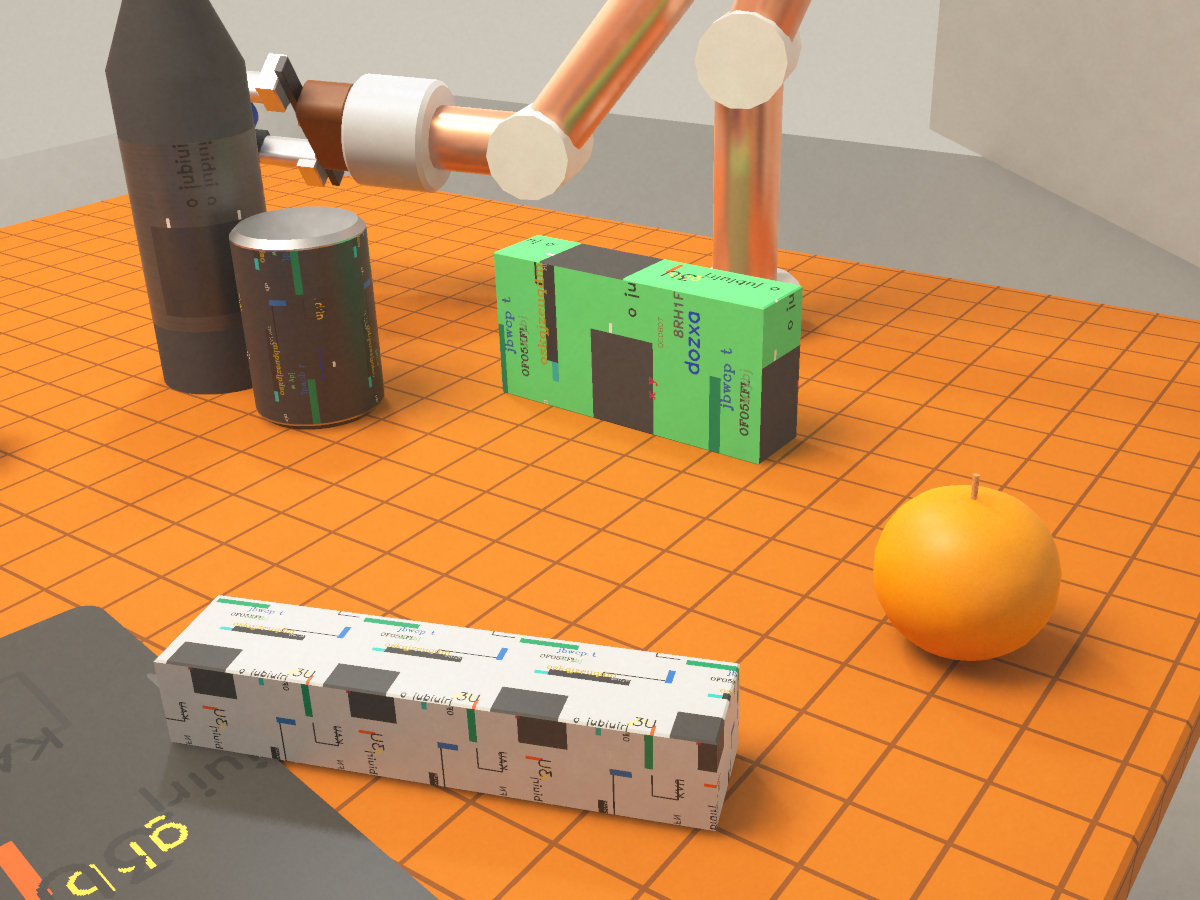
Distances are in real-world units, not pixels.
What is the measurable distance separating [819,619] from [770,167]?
0.34 m

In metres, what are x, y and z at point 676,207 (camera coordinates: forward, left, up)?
(4.174, -0.249, 0.789)

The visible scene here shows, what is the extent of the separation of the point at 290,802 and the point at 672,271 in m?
0.35

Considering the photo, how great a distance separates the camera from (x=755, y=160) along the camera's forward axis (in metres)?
0.78

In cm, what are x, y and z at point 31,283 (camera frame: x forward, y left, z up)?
(97.5, 43.2, 12.6)

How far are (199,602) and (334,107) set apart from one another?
0.39m

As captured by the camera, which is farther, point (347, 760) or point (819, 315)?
point (819, 315)

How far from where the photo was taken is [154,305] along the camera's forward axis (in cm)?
76.0

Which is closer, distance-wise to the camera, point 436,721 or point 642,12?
point 436,721

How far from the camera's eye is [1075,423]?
702 millimetres

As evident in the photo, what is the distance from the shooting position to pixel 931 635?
0.49m

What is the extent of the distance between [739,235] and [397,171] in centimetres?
22.6

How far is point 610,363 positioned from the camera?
70.2cm

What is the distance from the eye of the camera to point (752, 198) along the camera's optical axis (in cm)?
78.6

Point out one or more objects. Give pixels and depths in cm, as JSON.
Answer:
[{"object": "box", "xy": [651, 344], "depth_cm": 68.0}]

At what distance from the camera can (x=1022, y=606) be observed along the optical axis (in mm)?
475

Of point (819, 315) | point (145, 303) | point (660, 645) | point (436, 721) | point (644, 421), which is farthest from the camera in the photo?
point (145, 303)

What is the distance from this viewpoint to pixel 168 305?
2.463ft
